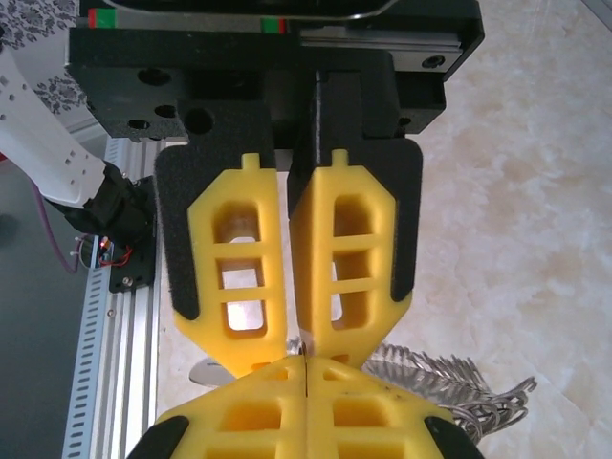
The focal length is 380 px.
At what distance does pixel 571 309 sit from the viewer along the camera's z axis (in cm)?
38.4

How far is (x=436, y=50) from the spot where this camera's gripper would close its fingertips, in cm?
9.0

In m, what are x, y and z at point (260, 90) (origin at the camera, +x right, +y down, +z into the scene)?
(-0.011, -0.035, 0.092)

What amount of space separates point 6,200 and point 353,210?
866mm

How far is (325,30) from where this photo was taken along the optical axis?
0.092 meters

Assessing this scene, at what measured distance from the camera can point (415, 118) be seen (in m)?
0.122

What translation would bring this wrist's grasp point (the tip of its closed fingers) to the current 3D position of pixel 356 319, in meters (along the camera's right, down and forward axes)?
(0.013, -0.012, 0.007)

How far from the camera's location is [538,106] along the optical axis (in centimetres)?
50.3

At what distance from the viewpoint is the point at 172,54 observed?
81 mm

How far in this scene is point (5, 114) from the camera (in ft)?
1.060

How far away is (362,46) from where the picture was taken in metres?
0.095

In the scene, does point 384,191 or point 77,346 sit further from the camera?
point 77,346

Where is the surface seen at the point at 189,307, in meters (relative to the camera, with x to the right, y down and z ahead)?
(-0.027, 0.017, 0.087)

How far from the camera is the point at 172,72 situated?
0.271 ft

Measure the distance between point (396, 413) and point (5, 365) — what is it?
68.2 centimetres

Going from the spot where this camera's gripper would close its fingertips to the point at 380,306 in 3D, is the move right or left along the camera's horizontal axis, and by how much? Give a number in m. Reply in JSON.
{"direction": "right", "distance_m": 0.018}

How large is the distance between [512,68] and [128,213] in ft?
1.954

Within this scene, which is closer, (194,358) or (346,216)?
(346,216)

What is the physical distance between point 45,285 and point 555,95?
0.807m

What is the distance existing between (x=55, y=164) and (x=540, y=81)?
2.042 ft

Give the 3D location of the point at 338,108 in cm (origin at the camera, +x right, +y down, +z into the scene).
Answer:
(0.7, -2.9, 8.6)

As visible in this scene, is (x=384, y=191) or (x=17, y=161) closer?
(x=384, y=191)

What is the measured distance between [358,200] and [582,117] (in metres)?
0.533

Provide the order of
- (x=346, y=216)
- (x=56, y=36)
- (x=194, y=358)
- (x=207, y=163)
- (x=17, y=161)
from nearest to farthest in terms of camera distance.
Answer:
1. (x=207, y=163)
2. (x=346, y=216)
3. (x=17, y=161)
4. (x=194, y=358)
5. (x=56, y=36)

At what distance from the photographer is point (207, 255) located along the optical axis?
3.38 inches

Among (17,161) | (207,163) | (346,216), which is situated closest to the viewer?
(207,163)

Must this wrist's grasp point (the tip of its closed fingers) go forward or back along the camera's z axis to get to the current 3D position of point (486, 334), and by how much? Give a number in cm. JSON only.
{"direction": "forward", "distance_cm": 30.2}
